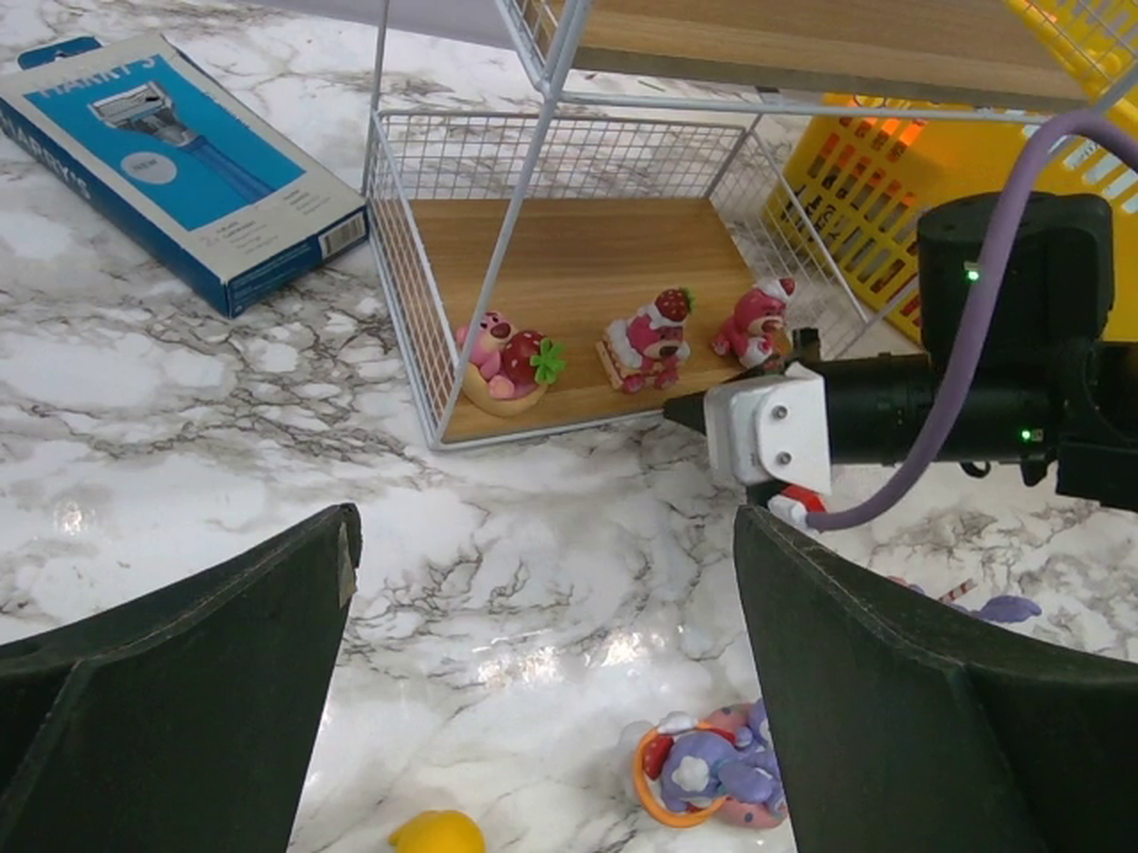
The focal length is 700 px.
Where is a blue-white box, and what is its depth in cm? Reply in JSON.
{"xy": [226, 203], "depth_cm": 41.4}
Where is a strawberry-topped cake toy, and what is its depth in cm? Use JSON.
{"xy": [642, 350], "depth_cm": 43.8}
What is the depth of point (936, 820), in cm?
6.9
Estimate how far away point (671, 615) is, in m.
0.412
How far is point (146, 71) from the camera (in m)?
0.446
